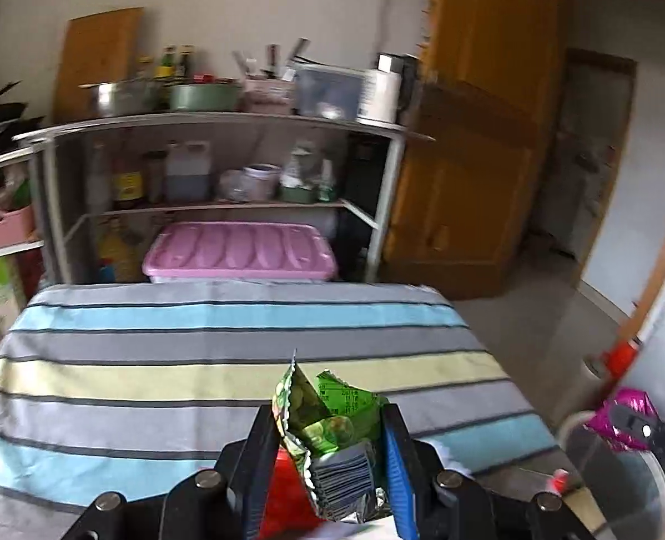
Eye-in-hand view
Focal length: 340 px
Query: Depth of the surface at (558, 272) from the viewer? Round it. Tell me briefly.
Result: The camera sees the surface at (558, 272) at a depth of 245 centimetres.
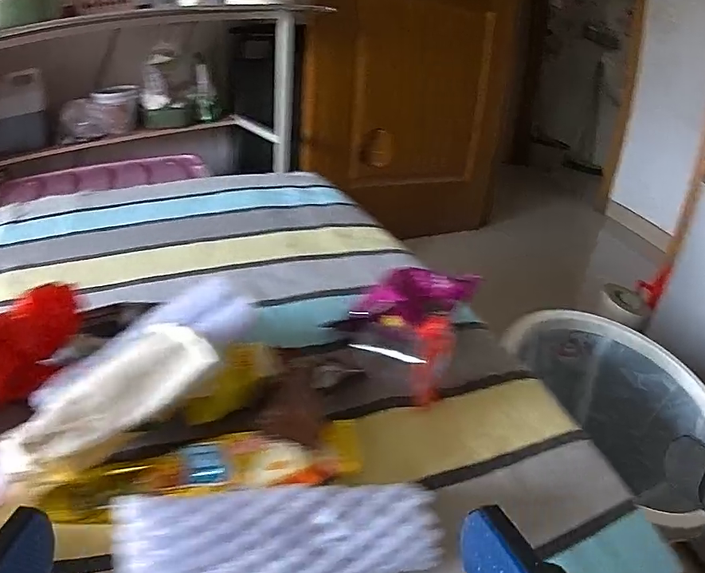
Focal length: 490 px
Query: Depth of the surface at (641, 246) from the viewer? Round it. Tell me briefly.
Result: The camera sees the surface at (641, 246) at a depth of 216 centimetres.
